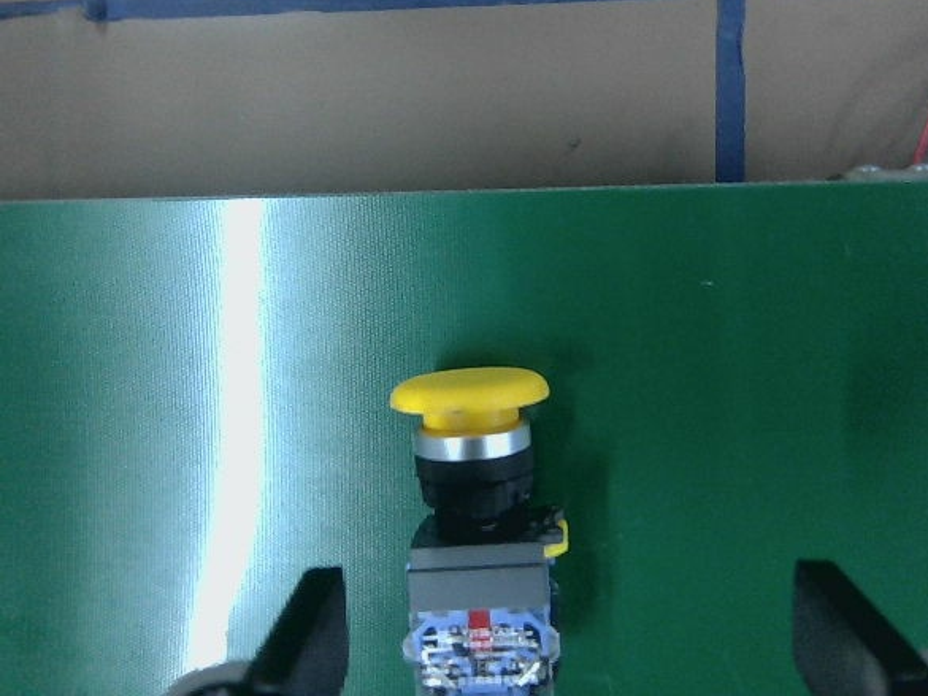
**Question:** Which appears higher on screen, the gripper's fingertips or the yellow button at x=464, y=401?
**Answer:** the yellow button at x=464, y=401

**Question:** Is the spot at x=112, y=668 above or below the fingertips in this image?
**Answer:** below

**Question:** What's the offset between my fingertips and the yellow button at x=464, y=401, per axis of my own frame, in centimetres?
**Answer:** 2.4 to the left, 3.3 up, 2.7 forward

